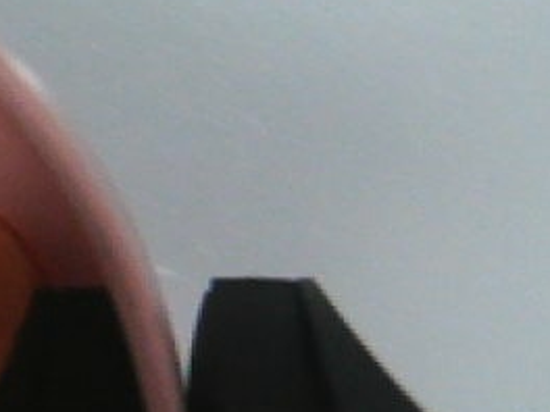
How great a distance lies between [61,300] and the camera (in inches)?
4.65

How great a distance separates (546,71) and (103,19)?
135 mm

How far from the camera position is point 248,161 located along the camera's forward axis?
306mm

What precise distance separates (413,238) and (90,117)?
103 millimetres

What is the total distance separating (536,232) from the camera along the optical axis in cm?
30.0

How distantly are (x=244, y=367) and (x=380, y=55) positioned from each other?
21.6 centimetres

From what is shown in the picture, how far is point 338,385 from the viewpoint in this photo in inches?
3.86

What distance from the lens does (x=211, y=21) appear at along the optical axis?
0.315m

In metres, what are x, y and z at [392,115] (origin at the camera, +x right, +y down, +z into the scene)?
(0.035, -0.027, 0.307)

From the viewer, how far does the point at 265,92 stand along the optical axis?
12.19 inches

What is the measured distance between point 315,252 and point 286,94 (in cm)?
4.8

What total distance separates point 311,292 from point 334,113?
194mm

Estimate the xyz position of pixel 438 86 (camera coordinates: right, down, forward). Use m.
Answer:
(0.048, -0.036, 0.309)

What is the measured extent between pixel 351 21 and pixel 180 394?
22.4 centimetres

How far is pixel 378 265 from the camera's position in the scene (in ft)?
0.983

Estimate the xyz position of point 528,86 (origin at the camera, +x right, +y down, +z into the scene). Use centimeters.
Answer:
(7.4, -3.6, 30.8)

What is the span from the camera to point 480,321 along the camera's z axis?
296mm

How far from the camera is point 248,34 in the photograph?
313 millimetres
